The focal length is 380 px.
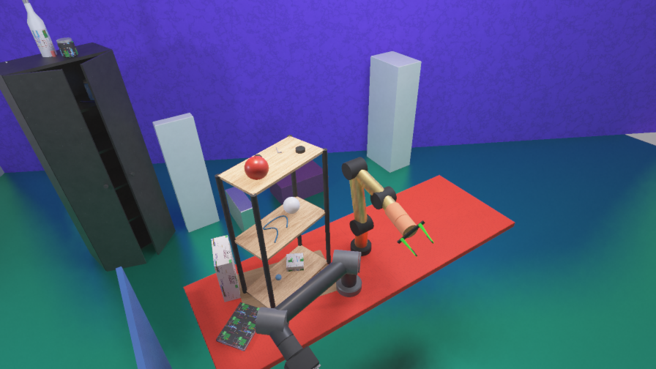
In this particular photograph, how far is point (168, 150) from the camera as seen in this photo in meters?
2.714

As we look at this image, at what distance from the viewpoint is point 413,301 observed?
8.315ft

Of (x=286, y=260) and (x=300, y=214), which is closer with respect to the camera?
(x=300, y=214)

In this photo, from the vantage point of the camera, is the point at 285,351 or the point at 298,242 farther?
the point at 298,242

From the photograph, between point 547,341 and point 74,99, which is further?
point 547,341

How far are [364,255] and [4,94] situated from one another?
2247 millimetres

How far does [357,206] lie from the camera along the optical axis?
1598 mm

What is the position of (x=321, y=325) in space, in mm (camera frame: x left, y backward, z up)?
(23, -1431, -532)

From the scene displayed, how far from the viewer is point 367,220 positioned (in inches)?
64.63

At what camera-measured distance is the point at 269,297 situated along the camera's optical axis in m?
1.408

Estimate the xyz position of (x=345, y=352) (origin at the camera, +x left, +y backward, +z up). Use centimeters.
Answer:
(-10.2, -225.1, -99.8)

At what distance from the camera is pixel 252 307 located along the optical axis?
1.489 meters

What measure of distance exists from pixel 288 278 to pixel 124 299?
614 mm

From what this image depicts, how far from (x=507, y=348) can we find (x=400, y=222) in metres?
1.422

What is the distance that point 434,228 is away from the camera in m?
1.855

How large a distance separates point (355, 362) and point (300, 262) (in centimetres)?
93.1

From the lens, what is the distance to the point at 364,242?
5.561 ft
